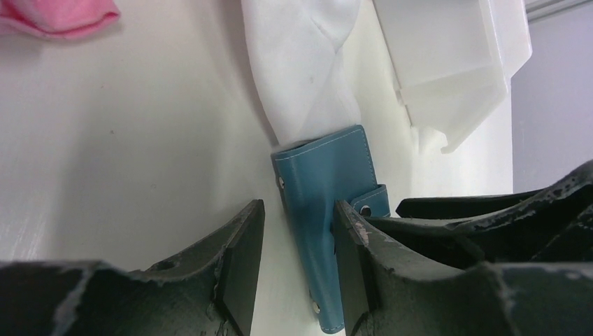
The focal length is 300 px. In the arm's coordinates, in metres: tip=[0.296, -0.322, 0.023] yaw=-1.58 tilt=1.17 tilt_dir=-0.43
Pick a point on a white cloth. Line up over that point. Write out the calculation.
White cloth: at (297, 29)
Where the gripper would land: (297, 206)
Offset right in the image ≈ -0.011 m
Offset up in the image ≈ 0.083 m
Image right, in the arm's axes = (cos(yaw), sin(yaw)) = (cos(-1.58), sin(-1.58)) = (-0.009, -1.000)
Image up, in the arm's axes = (-sin(yaw), cos(yaw)) = (1.000, -0.009)
Move = offset right × image right + offset up × image up = -0.011 × (-0.009, -1.000) + 0.083 × (1.000, -0.009) = (0.083, 0.010) m
Target = tip + move = (0.296, -0.322) + (0.083, 0.010) = (0.379, -0.312) m
Distance to move = √(0.083² + 0.010²) = 0.084 m
Lined up before moving (within 0.02 m)? 0.084 ≥ 0.02, so no
